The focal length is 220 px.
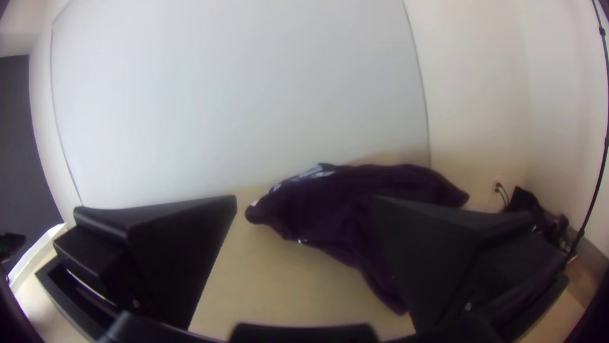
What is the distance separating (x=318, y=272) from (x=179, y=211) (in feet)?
0.792

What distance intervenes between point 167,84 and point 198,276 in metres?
0.783

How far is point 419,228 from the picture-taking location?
64 millimetres

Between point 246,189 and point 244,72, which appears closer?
point 244,72

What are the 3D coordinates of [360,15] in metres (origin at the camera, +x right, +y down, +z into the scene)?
(0.188, -0.445, 0.634)

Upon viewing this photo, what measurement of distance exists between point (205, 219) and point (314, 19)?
714 millimetres

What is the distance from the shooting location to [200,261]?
70mm

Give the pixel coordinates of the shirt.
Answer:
(342, 213)

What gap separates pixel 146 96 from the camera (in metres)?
0.649

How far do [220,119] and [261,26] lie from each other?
33.9 centimetres

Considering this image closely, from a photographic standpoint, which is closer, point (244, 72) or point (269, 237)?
point (269, 237)

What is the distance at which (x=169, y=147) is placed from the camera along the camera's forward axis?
0.710 m

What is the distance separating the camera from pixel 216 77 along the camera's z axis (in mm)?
659

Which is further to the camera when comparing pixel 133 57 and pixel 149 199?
pixel 149 199

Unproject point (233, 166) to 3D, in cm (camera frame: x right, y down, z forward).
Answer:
(-25.4, 7.2, 74.7)

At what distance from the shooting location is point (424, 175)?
321 mm

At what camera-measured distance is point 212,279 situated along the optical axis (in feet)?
0.842

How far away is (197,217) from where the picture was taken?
7.1 cm
